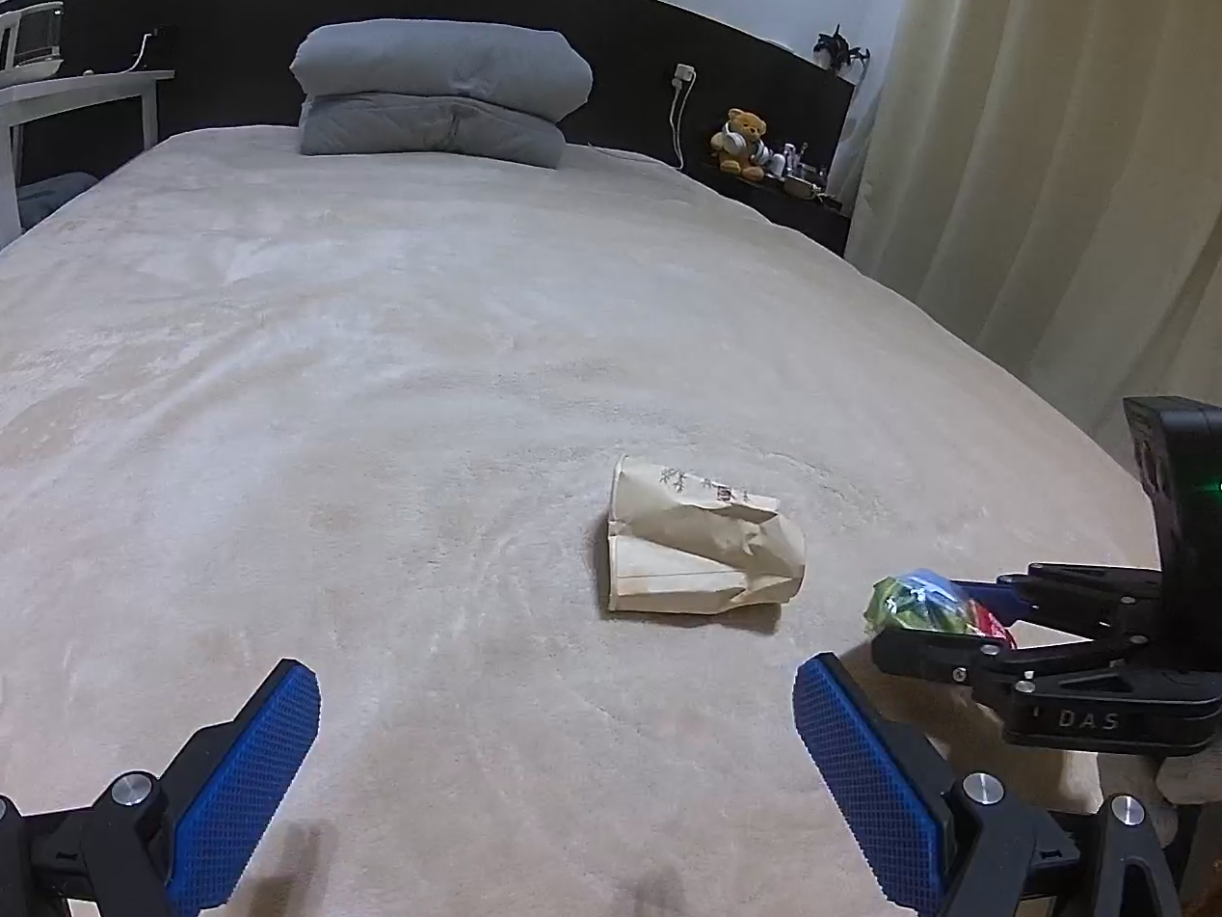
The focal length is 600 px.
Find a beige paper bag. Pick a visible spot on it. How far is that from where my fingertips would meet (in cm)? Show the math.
Where the fingertips would meet: at (559, 657), depth ≈ 13.1 cm
Beige paper bag: at (693, 543), depth ≈ 24.5 cm
Ahead = object depth − fingertip depth = 24.5 − 13.1 = 11.4 cm
Right of the fingertips ≈ 5.6 cm
Down from the fingertips ≈ -1.8 cm
Total distance = √(ahead² + right² + down²) = √(11.4² + 5.6² + (-1.8)²) = 12.8 cm
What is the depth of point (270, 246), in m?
0.51
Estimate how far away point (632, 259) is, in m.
0.64
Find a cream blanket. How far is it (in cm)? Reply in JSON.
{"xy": [259, 404], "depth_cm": 29.1}
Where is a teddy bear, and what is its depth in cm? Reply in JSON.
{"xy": [741, 151], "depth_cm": 173.3}
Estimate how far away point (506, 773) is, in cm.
17.5
